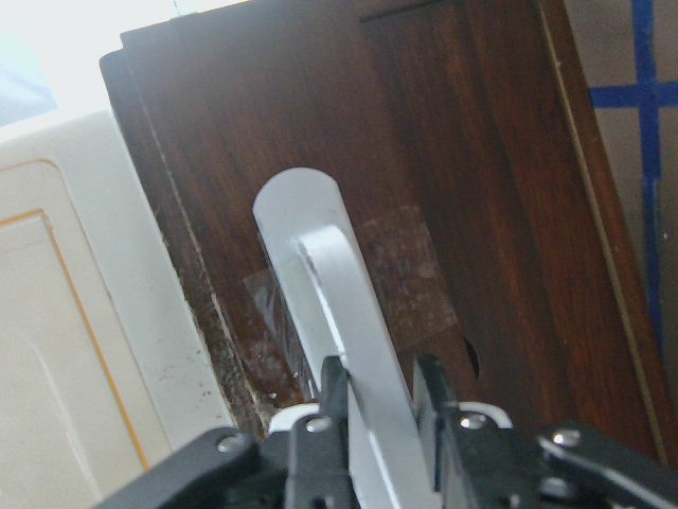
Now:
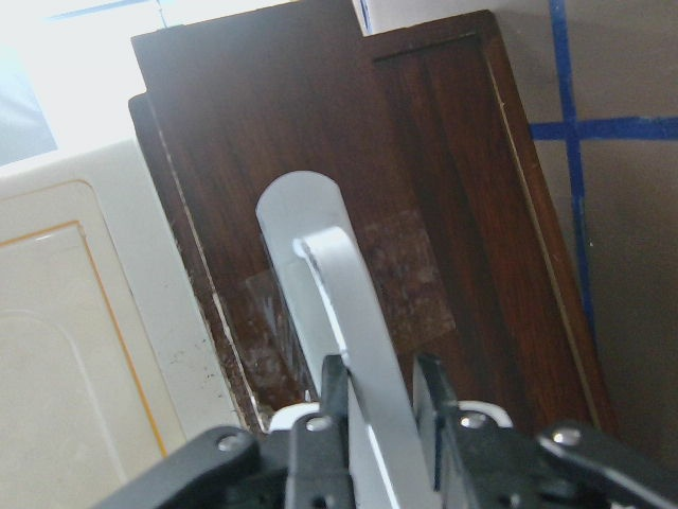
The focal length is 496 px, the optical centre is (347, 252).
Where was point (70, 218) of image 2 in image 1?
[32, 207]
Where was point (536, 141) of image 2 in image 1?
[598, 109]
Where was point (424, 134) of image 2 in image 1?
[462, 101]
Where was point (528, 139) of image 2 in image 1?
[587, 106]
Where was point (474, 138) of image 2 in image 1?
[522, 106]
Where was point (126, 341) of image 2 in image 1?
[105, 354]
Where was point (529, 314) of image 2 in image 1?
[584, 318]
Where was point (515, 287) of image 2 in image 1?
[568, 286]
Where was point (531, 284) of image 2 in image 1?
[587, 282]
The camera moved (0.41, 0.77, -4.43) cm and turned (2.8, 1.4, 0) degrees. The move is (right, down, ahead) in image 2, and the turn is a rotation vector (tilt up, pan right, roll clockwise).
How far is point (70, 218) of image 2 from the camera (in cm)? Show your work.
Same point in image 1: (32, 207)
Lens distortion: small
With the camera's turn undone = (32, 207) rotated by (-2.8, -1.4, 0) degrees = (16, 231)
Parallax in x = 16 - 70 = -54 px
Pixels from centre = 16 - 347 = -331 px
Depth = (focal length × move right - pixels from centre × move ahead) / parallax = (496 × 0.41 - (-331) × (-4.43)) / (-54) = (203.36 - 1466.33) / (-54) = -1262.97 / (-54) = 23.4 cm
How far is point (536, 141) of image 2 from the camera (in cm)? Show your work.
Same point in image 1: (598, 109)
Lens distortion: small
With the camera's turn undone = (598, 109) rotated by (-2.8, -1.4, 0) degrees = (580, 136)
Parallax in x = 580 - 536 = 44 px
Pixels from centre = 580 - 347 = 233 px
Depth = (focal length × move right - pixels from centre × move ahead) / parallax = (496 × 0.41 - 233 × (-4.43)) / 44 = (203.36 - (-1032.19)) / 44 = 1235.55 / 44 = 28.1 cm
